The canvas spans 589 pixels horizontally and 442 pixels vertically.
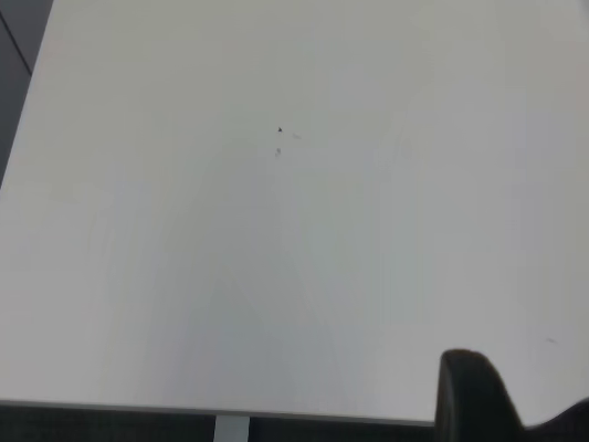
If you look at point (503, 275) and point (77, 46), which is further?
point (77, 46)

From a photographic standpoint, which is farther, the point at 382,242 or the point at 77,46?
the point at 77,46

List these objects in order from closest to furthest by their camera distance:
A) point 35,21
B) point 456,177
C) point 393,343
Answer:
1. point 393,343
2. point 456,177
3. point 35,21

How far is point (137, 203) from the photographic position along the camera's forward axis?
0.542 m

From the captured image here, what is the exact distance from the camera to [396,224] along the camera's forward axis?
1.737 ft

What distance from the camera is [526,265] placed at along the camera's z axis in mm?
511

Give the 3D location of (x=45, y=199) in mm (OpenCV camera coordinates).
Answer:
(-198, -17, 545)

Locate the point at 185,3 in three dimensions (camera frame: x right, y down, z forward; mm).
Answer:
(-101, -202, 641)

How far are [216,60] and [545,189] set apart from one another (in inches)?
11.88

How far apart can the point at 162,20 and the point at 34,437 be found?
0.929 m

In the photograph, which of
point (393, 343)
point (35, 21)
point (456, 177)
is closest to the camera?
point (393, 343)

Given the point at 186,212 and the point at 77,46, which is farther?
the point at 77,46

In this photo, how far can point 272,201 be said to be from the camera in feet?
1.775

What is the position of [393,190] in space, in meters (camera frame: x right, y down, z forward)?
(0.080, -0.024, 0.544)

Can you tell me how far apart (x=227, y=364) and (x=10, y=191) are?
23.0cm

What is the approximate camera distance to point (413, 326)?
49.0 cm

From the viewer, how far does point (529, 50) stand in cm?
61.0

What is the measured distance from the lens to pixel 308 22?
0.629 m

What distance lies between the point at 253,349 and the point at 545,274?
0.738ft

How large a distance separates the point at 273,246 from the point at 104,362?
15.0 centimetres

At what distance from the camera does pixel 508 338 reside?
48.4 centimetres

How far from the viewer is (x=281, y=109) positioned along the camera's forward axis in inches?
22.95

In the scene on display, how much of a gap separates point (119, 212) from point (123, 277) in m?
0.057
